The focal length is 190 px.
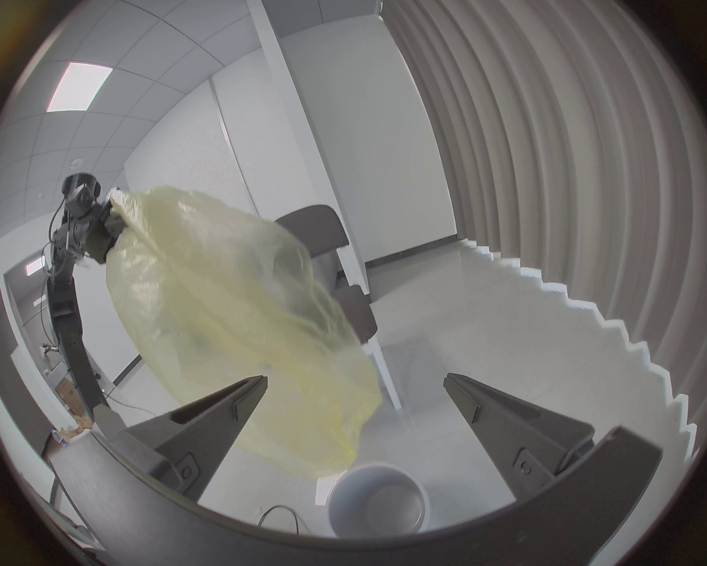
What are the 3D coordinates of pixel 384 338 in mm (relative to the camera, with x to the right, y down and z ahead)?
(185, 320, 1097)

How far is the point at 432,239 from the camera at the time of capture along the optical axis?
6.452 feet

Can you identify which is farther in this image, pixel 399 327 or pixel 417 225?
pixel 417 225

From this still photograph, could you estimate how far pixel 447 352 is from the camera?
835mm

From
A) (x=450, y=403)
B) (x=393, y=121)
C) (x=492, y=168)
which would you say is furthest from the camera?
(x=393, y=121)

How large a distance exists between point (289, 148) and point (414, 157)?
1.250 m

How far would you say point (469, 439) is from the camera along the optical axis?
46.2 centimetres

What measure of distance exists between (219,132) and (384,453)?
298.4 cm

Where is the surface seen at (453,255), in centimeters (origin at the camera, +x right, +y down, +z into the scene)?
(98.7, -27.9, 173.7)

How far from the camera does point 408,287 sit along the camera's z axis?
1.505 meters

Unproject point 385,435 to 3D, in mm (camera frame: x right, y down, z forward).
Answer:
(121, 571, 595)

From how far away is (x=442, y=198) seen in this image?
5.929ft

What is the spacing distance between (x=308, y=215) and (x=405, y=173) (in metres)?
1.478

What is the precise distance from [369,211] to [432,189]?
27.77 inches

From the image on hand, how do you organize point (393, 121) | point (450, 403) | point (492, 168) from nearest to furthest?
point (450, 403) < point (492, 168) < point (393, 121)

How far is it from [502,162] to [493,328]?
3.528ft

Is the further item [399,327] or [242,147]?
[242,147]

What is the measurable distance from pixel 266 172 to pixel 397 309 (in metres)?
1.859

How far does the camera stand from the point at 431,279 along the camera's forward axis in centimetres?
149.3

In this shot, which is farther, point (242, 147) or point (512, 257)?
point (242, 147)

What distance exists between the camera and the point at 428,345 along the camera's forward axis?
0.925 metres

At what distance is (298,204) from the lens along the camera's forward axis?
183.6 centimetres

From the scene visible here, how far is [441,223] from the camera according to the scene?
190.1cm
